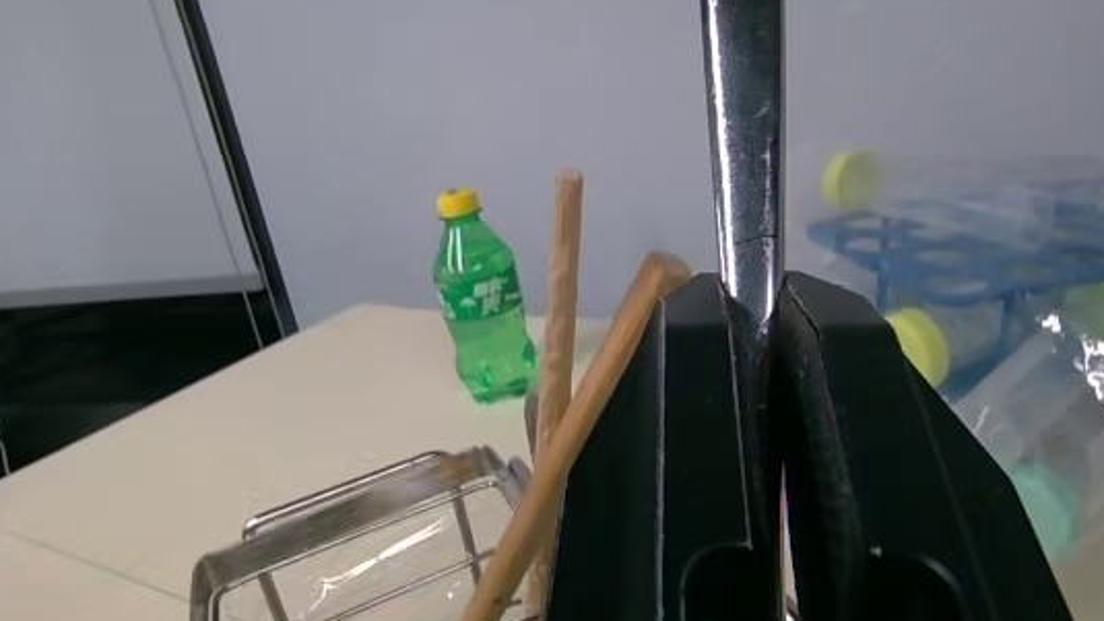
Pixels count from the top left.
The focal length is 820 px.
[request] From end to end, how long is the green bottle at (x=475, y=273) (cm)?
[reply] roughly 15.8 cm
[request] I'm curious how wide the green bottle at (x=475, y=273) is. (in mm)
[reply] roughly 61 mm
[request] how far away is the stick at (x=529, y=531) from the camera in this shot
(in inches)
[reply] roughly 7.2 in
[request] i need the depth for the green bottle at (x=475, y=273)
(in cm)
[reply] roughly 59.9 cm
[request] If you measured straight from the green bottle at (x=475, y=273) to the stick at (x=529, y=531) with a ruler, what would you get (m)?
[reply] roughly 0.429 m
